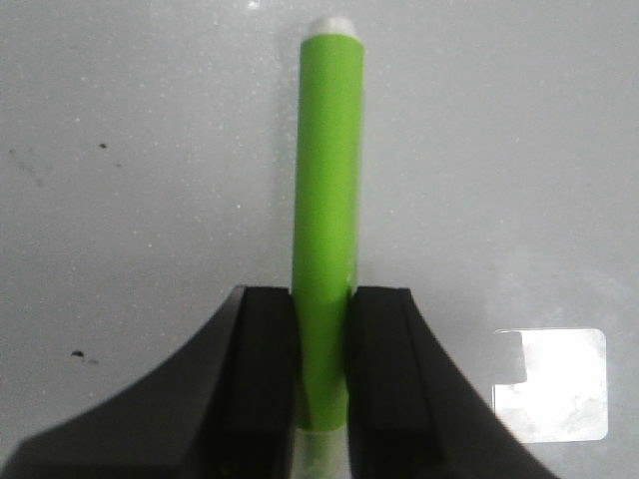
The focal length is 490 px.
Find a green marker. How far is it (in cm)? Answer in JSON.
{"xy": [331, 67], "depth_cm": 10.8}
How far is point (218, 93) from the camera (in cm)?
12.4
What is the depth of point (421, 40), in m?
0.12
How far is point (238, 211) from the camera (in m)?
0.13
